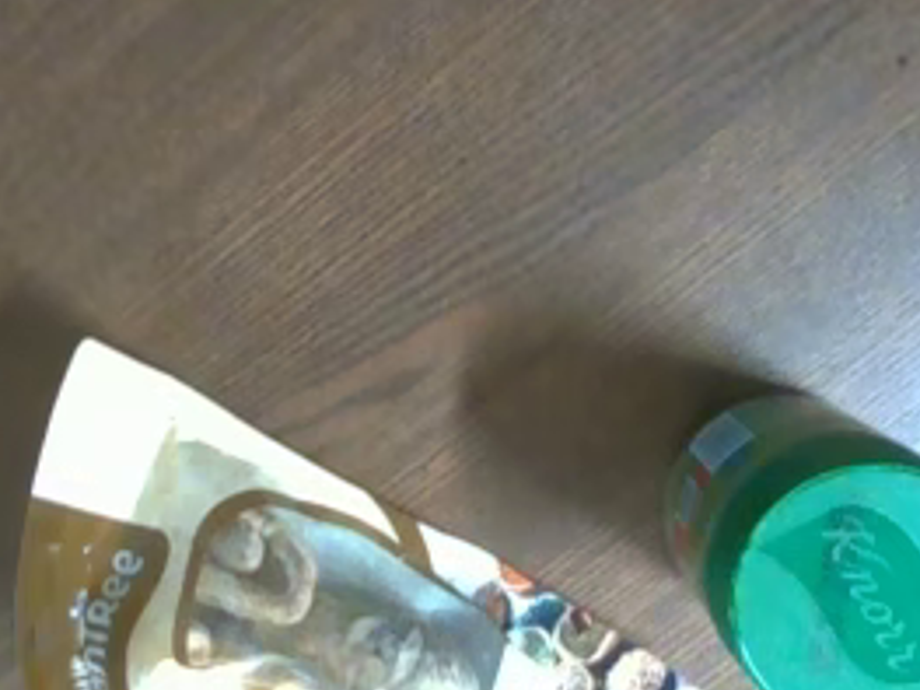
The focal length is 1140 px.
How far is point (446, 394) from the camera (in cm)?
34.3
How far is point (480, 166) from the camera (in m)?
0.338
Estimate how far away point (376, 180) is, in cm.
34.0
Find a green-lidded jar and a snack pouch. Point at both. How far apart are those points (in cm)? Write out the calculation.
Green-lidded jar: at (837, 548), depth ≈ 25.4 cm
Snack pouch: at (260, 625), depth ≈ 31.4 cm
Offset across the image ≈ 14.0 cm
Depth offset = 31.4 - 25.4 = 6.0 cm
Straight-line distance = √(offset across the image² + depth offset²) = √(14.0² + 6.0²) = 15.2 cm
